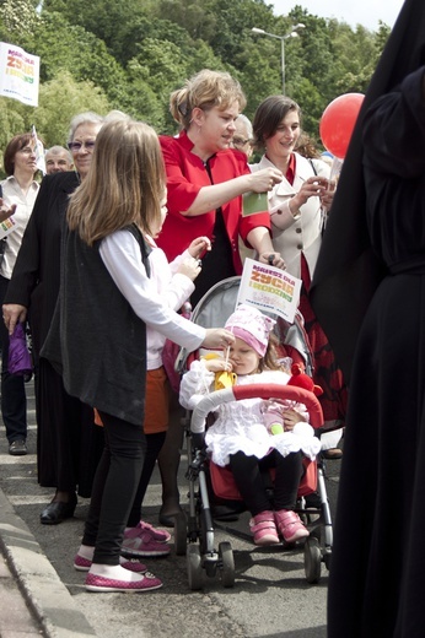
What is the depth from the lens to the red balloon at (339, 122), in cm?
548.0
